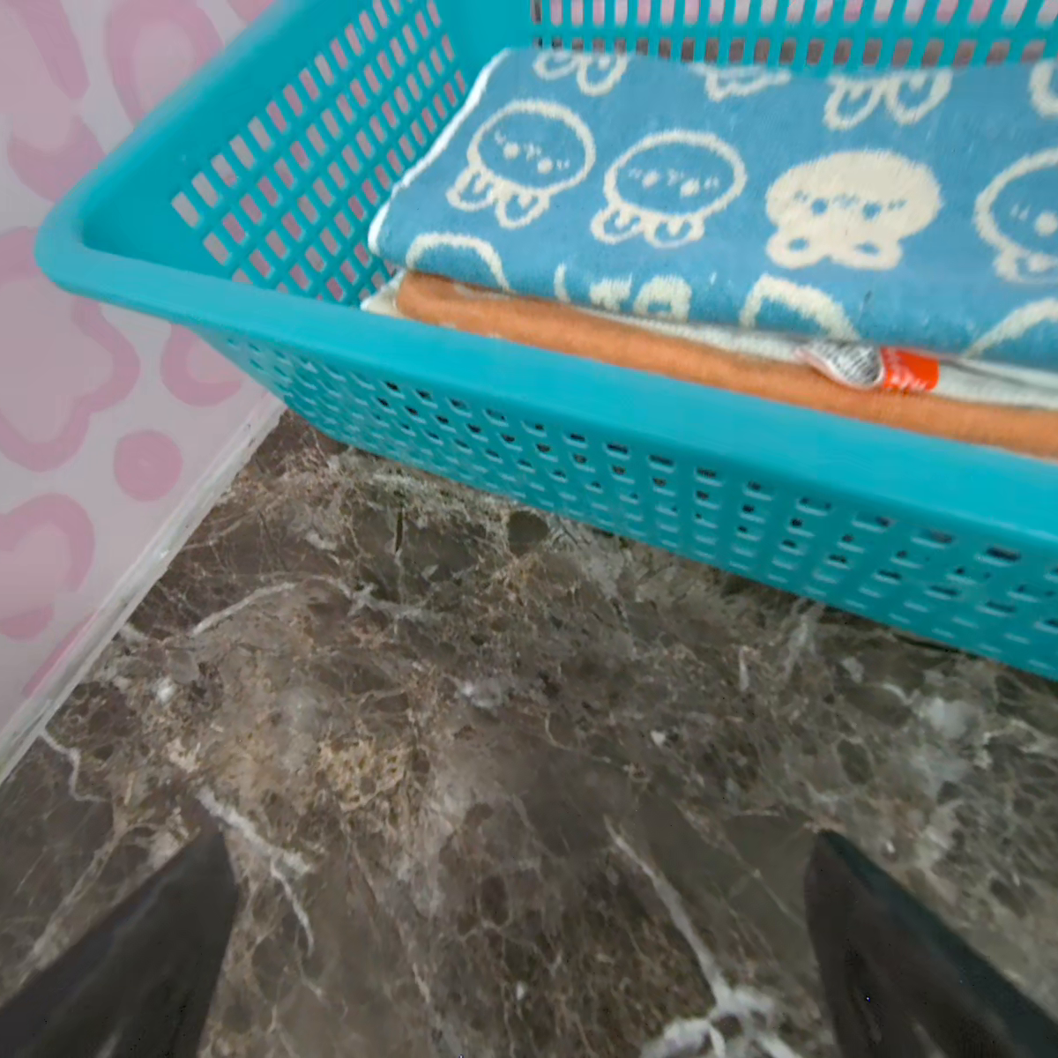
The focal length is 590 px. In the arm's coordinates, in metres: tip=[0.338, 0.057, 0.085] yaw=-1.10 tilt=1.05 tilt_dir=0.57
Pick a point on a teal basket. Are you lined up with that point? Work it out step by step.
Teal basket: at (604, 404)
Spot straight below the gripper: (556, 900)
Gap right in the picture ≈ 0.022 m
Gap up in the picture ≈ 0.063 m
Picture right, in the arm's axes = (cos(yaw), sin(yaw)) = (cos(-1.10), sin(-1.10)) = (0.454, -0.891)
Picture up, in the arm's axes = (-sin(yaw), cos(yaw)) = (0.891, 0.454)
Move = gap right × picture right + gap up × picture up = 0.022 × (0.454, -0.891) + 0.063 × (0.891, 0.454) = (0.066, 0.009) m
Target = tip + move = (0.338, 0.057) + (0.066, 0.009) = (0.404, 0.066) m
Length of the move = √(0.066² + 0.009²) = 0.067 m
Lined up (within 0.02 m)? 0.067 ≥ 0.02, so no
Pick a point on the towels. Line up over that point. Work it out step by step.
Towels: at (833, 230)
Spot straight below the gripper: (556, 900)
Gap right in the picture ≈ 0.103 m
Gap up in the picture ≈ 0.170 m
Picture right, in the arm's axes = (cos(yaw), sin(yaw)) = (cos(-1.10), sin(-1.10)) = (0.454, -0.891)
Picture up, in the arm's axes = (-sin(yaw), cos(yaw)) = (0.891, 0.454)
Move = gap right × picture right + gap up × picture up = 0.103 × (0.454, -0.891) + 0.170 × (0.891, 0.454) = (0.198, -0.015) m
Target = tip + move = (0.338, 0.057) + (0.198, -0.015) = (0.536, 0.042) m
Length of the move = √(0.198² + (-0.015)²) = 0.199 m
Lined up to begin with (within 0.02 m)? 0.199 ≥ 0.02, so no
